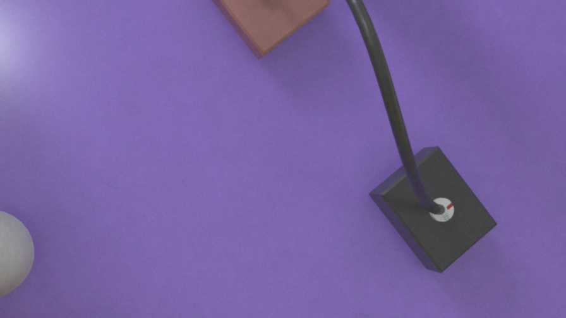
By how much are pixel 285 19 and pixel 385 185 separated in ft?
0.525

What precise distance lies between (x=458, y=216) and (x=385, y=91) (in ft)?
0.752

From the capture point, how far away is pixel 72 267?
67.2 cm

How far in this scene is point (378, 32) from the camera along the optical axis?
724mm

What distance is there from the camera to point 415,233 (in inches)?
26.96

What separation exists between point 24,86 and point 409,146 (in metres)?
0.322

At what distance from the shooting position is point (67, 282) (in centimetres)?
67.1

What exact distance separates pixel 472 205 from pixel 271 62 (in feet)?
0.673

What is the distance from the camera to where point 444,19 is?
735 mm

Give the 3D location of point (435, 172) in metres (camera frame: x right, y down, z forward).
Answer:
(0.125, 0.011, 0.689)

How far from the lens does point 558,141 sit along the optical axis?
0.752m

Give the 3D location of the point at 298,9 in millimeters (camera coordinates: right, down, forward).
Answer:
(13, -122, 683)

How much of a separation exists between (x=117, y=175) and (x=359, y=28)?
0.276m

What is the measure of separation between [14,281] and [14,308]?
0.187 ft

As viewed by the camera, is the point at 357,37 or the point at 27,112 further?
the point at 357,37

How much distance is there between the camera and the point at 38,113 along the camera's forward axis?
0.671 metres

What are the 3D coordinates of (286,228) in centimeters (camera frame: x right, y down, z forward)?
(0.3, 5.8, 70.5)

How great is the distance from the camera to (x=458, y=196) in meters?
0.692

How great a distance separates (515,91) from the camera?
0.745 meters
